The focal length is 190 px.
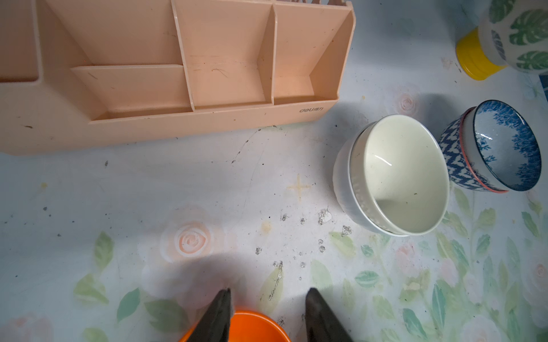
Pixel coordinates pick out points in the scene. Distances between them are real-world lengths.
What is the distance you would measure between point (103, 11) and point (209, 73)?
8.5 cm

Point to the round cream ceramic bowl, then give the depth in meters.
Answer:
[406,177], 0.229 meters

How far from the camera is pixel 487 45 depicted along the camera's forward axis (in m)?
0.320

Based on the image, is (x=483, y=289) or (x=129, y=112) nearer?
(x=129, y=112)

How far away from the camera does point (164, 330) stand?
18.0 cm

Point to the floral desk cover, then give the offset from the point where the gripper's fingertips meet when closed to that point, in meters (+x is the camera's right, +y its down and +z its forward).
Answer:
(207, 192), offset (-0.068, -0.037, 0.116)

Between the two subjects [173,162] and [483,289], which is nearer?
[173,162]

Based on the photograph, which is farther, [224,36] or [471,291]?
[471,291]

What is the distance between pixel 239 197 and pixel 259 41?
6.07 inches

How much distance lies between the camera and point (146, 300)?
0.181 meters

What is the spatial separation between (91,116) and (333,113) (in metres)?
0.266

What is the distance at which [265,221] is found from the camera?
22.2cm

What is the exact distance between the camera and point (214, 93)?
0.653 feet

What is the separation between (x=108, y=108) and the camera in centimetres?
18.0

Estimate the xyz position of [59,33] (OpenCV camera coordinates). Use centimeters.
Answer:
(-14.5, -9.5, 13.3)

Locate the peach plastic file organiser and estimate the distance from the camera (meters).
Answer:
(207, 124), 0.199 meters

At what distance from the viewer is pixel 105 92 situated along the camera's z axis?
0.537 ft

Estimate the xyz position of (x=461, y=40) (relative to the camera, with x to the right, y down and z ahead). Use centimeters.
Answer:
(37.6, -25.7, 37.7)

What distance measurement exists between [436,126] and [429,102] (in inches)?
1.60

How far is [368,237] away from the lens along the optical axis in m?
0.255
